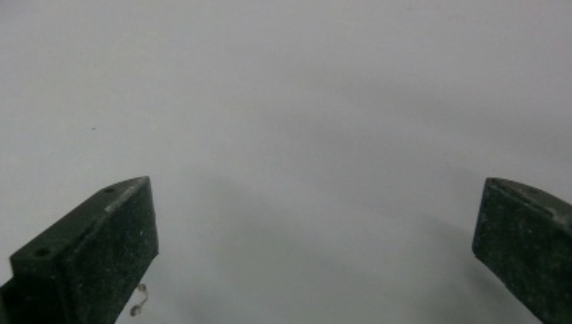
lens-to-point (426, 122) distance = 12.3 cm
distance between point (352, 11) and point (338, 286) = 12.1 cm
point (74, 142) compared to point (338, 286), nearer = Point (338, 286)
sensor-to-point (543, 133) distance = 11.6 cm
3D dist point (446, 53) to point (426, 122) = 3.6 cm
